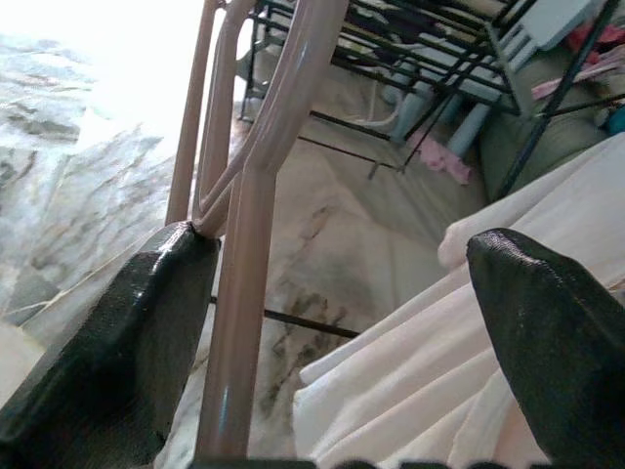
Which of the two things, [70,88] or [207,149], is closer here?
[207,149]

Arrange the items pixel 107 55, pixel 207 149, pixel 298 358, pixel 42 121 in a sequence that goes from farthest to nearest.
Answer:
pixel 107 55 > pixel 42 121 > pixel 298 358 > pixel 207 149

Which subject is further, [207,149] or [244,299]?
[207,149]

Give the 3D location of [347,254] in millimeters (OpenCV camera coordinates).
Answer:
(89, 63, 1029)

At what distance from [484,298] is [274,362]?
76.7cm

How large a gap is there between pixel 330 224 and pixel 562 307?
1008 mm

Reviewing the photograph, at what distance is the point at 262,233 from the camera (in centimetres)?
8.1

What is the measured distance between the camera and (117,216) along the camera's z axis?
0.91 meters

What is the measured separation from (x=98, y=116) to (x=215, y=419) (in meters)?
1.21

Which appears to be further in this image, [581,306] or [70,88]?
[70,88]

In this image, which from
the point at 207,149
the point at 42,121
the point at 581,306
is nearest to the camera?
the point at 581,306

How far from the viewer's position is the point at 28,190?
889 mm

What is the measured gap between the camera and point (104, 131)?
3.461 feet

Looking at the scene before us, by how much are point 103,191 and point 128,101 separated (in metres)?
0.35

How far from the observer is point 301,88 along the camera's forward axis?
0.08 metres

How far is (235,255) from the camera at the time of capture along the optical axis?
77mm

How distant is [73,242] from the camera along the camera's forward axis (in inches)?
33.25

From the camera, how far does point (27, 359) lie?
0.69 m

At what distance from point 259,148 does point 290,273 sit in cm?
87.1

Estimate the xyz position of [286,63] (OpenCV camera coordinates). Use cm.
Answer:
(-0.6, -3.6, 8.5)

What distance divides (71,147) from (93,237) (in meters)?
0.29

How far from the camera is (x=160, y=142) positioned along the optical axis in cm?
108.7

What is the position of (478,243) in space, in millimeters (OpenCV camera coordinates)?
(41, 3, 98)
